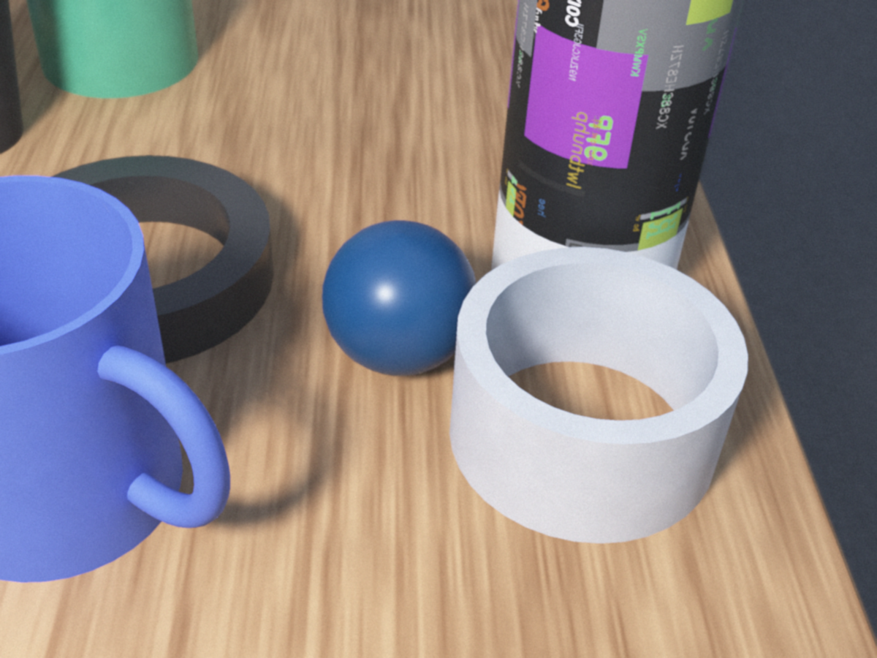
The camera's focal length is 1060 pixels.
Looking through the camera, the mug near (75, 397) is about 285 mm away.
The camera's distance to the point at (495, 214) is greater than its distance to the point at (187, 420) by 199 mm.
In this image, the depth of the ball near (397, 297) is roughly 360 mm.
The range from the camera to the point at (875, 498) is 1167 mm.
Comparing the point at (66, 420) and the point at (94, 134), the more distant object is the point at (94, 134).
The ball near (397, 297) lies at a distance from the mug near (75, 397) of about 116 mm.
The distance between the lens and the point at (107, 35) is 515 mm.
